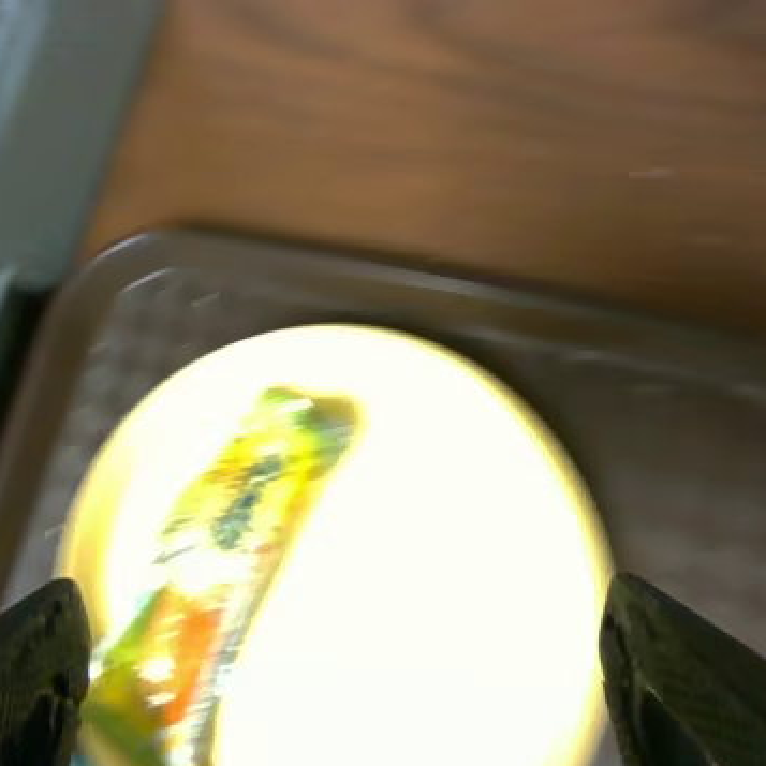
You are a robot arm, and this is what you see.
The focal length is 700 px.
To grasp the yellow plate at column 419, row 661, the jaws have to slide right.
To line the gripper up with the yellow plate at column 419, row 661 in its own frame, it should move 29 millimetres to the right and 110 millimetres down.
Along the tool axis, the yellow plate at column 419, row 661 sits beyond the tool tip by 101 millimetres.
